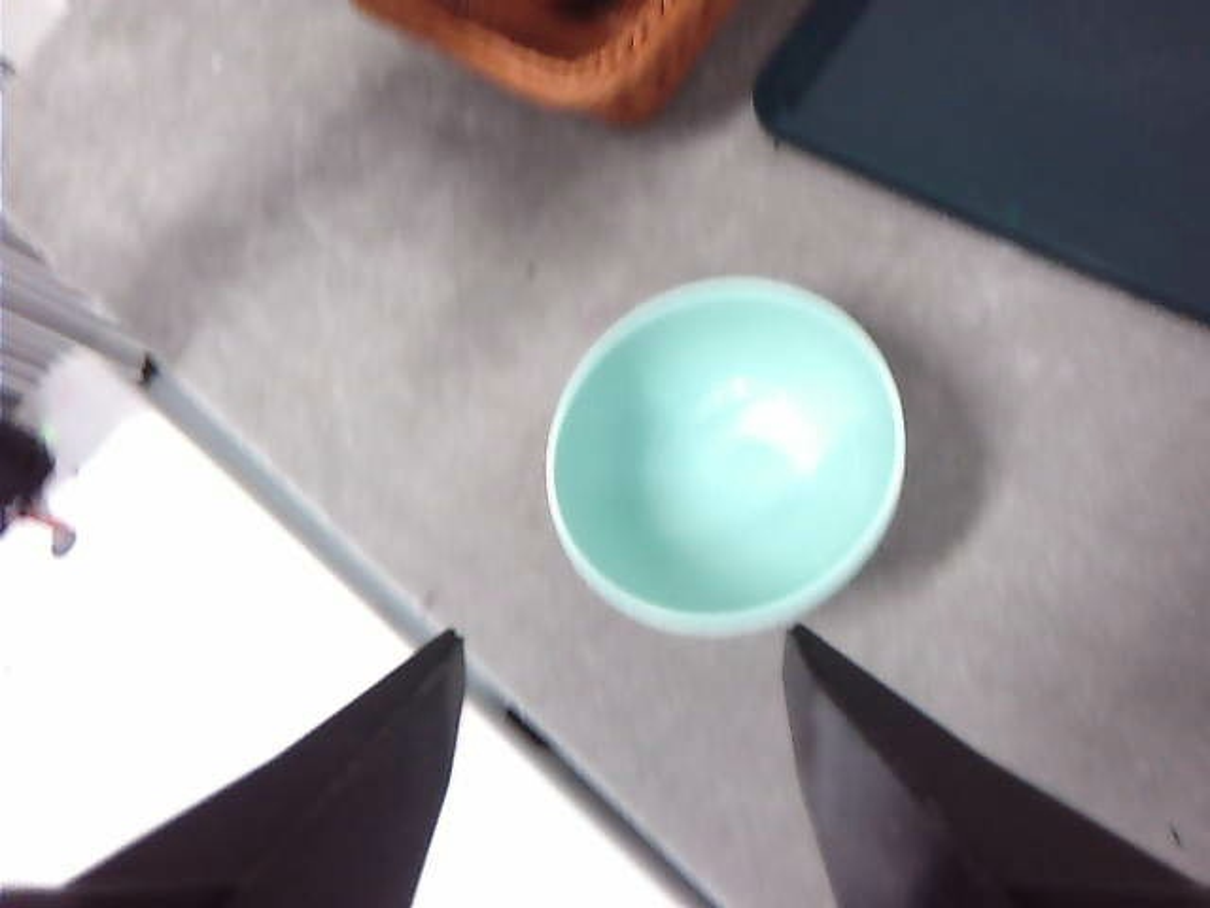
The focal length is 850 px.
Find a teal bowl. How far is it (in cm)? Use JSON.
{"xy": [725, 453], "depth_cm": 33.5}
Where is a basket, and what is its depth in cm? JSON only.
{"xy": [611, 61], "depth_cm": 33.6}
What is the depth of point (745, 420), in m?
0.335
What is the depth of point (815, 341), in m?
0.302
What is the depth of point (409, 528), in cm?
37.7
